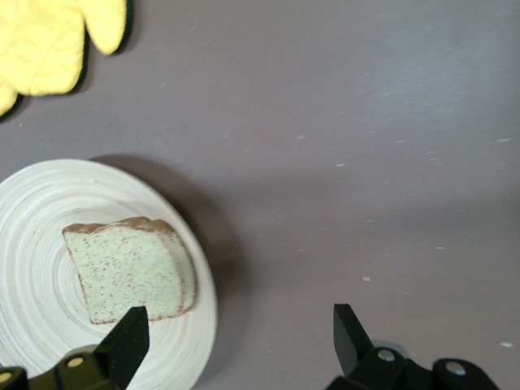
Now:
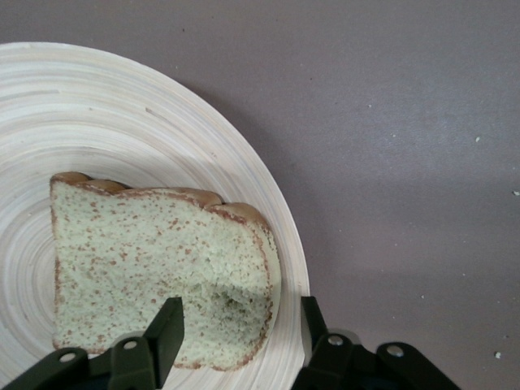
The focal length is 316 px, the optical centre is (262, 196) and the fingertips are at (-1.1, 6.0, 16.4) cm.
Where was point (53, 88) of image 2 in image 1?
[49, 183]
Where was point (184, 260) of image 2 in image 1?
[135, 259]
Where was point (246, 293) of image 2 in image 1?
[167, 270]
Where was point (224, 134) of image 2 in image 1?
[135, 184]
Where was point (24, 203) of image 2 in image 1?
[58, 247]
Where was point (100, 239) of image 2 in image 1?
[94, 257]
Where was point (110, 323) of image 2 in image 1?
[113, 303]
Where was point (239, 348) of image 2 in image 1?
[175, 302]
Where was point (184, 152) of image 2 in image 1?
[121, 198]
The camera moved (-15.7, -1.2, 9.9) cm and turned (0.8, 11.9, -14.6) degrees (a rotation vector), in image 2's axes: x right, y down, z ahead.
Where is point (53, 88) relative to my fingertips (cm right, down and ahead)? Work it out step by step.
In image 1: (49, 183)
Lens distortion: small
Corrected for the turn = (49, 183) rotated by (-0.8, -11.9, 14.6) degrees = (-50, 113)
Parallax in x = -50 - 53 = -103 px
Pixels from centre = -50 - 262 = -312 px
Depth = (focal length × move right - pixels from centre × move ahead) / parallax = (316 × (-15.7) - (-312) × 9.9) / (-103) = (-4961.2 - (-3088.8)) / (-103) = -1872.4 / (-103) = 18.2 cm
Right of the camera ≈ -12.2 cm
Down from the camera ≈ -6.3 cm
From the fingertips = (right, down, depth) - fingertips = (-12.2, -6.3, 18.2) - (-1.1, 6.0, 16.4) = (-11.1, -12.3, 1.8) cm
Is that point where the fingertips would close? no
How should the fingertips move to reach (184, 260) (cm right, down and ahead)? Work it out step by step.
In image 1: (135, 259)
Lens distortion: small
Corrected for the turn = (135, 259) rotated by (-0.8, -11.9, 14.6) degrees = (36, 224)
Parallax in x = 36 - 184 = -148 px
Pixels from centre = 36 - 262 = -226 px
Depth = (focal length × move right - pixels from centre × move ahead) / parallax = (316 × (-15.7) - (-226) × 9.9) / (-148) = (-4961.2 - (-2237.4)) / (-148) = -2723.8 / (-148) = 18.4 cm
Right of the camera = (x - centre x) × depth / focal length = (184 - 262) × 18.4 / 316 = -4.5 cm
Down from the camera = (y - centre y) × depth / focal length = (260 - 196) × 18.4 / 316 = 3.7 cm
From the fingertips = (right, down, depth) - fingertips = (-4.5, 3.7, 18.4) - (-1.1, 6.0, 16.4) = (-3.4, -2.3, 2.0) cm
Is that point where the fingertips would close? no
